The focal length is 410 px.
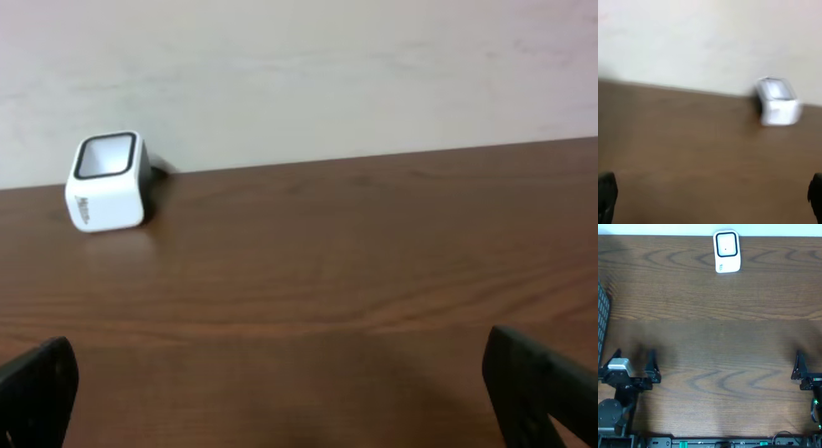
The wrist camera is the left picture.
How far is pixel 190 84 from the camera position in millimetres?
539

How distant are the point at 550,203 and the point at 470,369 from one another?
26.0 cm

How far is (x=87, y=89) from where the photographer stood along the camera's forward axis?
535 mm

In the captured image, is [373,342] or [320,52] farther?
[320,52]

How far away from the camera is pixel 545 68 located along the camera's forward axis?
54.8cm

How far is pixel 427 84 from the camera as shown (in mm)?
551

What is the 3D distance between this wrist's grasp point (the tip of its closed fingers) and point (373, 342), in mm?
223

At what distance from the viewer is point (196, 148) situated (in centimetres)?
58.6

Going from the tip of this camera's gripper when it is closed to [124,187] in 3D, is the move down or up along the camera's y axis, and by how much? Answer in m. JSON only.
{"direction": "up", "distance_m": 0.076}

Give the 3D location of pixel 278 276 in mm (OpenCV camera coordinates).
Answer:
(-20, 49, 377)

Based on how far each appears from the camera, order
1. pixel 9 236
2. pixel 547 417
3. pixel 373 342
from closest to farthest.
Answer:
pixel 547 417 < pixel 373 342 < pixel 9 236

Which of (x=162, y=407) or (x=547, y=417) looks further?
(x=162, y=407)

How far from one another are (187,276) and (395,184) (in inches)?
10.96

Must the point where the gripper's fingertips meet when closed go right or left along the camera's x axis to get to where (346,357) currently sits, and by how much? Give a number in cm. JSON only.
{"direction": "right", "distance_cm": 4.1}

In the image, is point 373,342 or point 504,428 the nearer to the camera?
point 504,428

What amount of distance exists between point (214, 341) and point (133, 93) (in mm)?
390

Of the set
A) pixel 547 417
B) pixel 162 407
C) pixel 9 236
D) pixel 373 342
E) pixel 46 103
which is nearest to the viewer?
pixel 547 417

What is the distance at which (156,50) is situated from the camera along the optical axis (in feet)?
1.688

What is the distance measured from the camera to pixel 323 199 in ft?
1.626

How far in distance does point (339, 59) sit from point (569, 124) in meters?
0.338

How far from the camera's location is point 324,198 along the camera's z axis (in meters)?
0.498

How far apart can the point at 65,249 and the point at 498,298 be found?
1.460 ft

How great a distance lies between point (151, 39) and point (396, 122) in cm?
34.8

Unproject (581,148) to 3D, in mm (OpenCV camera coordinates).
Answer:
(373, -100, 558)

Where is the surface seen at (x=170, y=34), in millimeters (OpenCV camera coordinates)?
(-166, -244, 506)

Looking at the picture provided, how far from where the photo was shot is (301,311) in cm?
33.6

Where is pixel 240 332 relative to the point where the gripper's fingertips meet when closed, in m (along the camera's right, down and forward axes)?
(-0.040, 0.052, 0.227)
